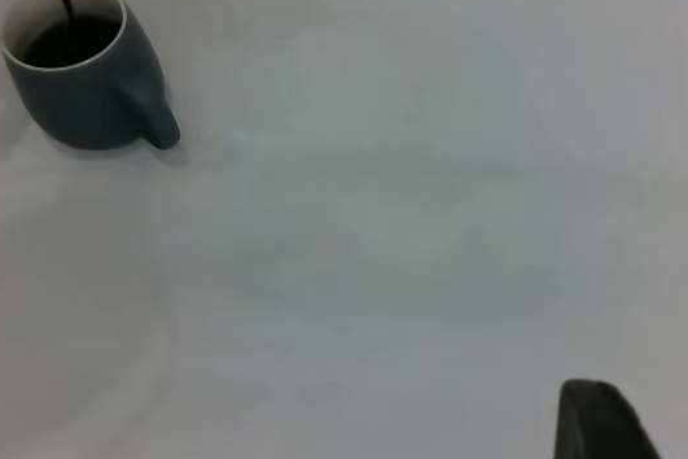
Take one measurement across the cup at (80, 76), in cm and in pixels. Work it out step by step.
Real size ≈ 9.4 cm
Endpoints: (24, 102), (151, 46)
Size in the image = √((151 − 24)² + (102 − 46)²) = 139 px
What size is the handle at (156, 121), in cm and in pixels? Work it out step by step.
Real size ≈ 5.7 cm
Endpoints: (130, 80), (172, 146)
Size in the image = √((172 − 130)² + (146 − 80)²) = 78 px
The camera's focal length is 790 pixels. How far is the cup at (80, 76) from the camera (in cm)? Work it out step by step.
Distance = focal length × real size ÷ size in the image = 790 × 9.4 ÷ 139 = 53.4 cm
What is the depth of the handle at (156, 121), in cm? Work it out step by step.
Distance = focal length × real size ÷ size in the image = 790 × 5.7 ÷ 78 = 57.7 cm
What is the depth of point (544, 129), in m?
0.598
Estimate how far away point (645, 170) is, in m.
0.580
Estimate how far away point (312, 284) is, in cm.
53.0
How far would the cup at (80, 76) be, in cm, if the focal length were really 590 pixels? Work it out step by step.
Distance = focal length × real size ÷ size in the image = 590 × 9.4 ÷ 139 = 39.9 cm
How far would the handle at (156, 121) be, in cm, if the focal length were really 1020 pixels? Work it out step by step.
Distance = focal length × real size ÷ size in the image = 1020 × 5.7 ÷ 78 = 74.5 cm
